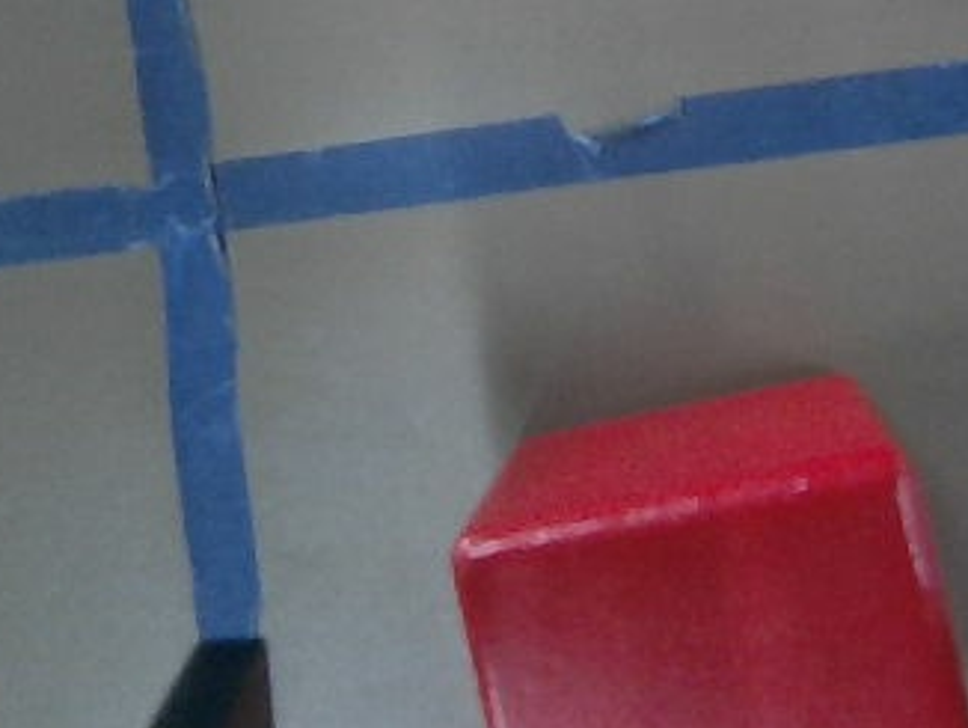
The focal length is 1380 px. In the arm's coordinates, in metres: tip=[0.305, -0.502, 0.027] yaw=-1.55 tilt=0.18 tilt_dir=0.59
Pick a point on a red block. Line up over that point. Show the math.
Red block: at (720, 640)
Spot straight below the gripper: (680, 660)
Gap right in the image ≈ 0.004 m
Gap up in the image ≈ 0.009 m
Image right, in the arm's axes = (cos(yaw), sin(yaw)) = (cos(-1.55), sin(-1.55)) = (0.021, -1.000)
Image up, in the arm's axes = (-sin(yaw), cos(yaw)) = (1.000, 0.021)
Move = gap right × image right + gap up × image up = 0.004 × (0.021, -1.000) + 0.009 × (1.000, 0.021) = (0.009, -0.004) m
Goal = tip + move = (0.305, -0.502) + (0.009, -0.004) = (0.314, -0.506) m
Length of the move = √(0.009² + (-0.004)²) = 0.010 m
Lined up before moving (within 0.02 m)? 0.010 < 0.02, so yes
